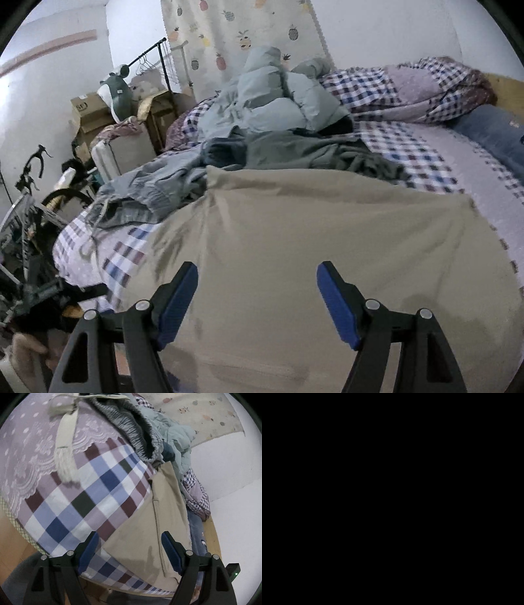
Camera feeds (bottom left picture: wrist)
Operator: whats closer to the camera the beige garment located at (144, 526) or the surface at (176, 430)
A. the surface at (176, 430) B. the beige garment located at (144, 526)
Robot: B
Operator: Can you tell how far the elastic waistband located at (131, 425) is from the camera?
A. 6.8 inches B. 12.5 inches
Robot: A
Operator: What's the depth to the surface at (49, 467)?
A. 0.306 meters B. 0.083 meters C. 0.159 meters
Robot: B
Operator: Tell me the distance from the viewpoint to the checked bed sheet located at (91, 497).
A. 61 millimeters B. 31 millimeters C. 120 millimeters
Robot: C
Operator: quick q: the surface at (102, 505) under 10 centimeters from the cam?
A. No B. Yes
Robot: A
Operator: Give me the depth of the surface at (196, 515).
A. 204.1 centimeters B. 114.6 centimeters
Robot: B
